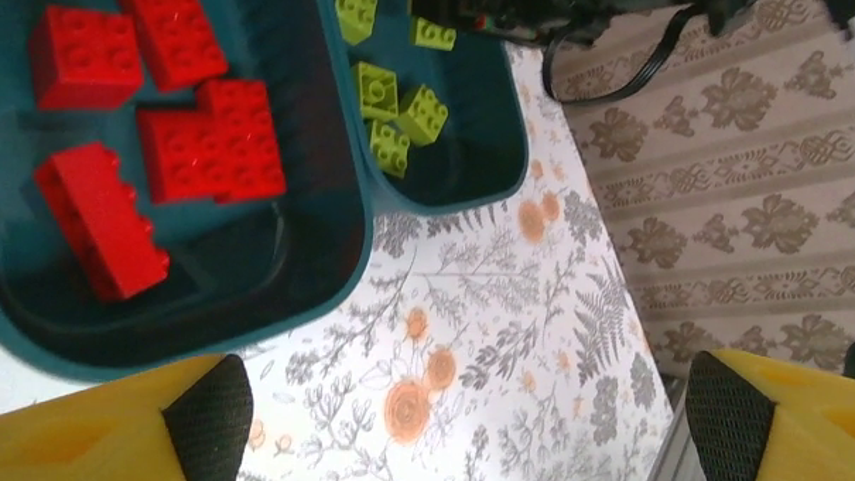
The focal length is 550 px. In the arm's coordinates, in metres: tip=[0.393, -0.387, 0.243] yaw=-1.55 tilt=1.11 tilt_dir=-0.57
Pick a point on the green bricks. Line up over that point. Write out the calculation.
Green bricks: pixel (380, 91)
Spot straight below the gripper: (80, 393)
Error right in the image ≈ 0.130 m
Error up in the image ≈ 0.191 m
Image right, in the arm's axes = (cos(yaw), sin(yaw)) = (cos(-1.55), sin(-1.55)) = (0.021, -1.000)
Image up, in the arm's axes = (-sin(yaw), cos(yaw)) = (1.000, 0.021)
Move = error right * image right + error up * image up = 0.130 * (0.021, -1.000) + 0.191 * (1.000, 0.021) = (0.194, -0.126) m
New position = tip + move = (0.393, -0.387) + (0.194, -0.126) = (0.587, -0.513) m
Distance to move = sqrt(0.194^2 + (-0.126)^2) = 0.231 m
Lined up before the move (within 0.02 m)? 0.231 >= 0.02, so no
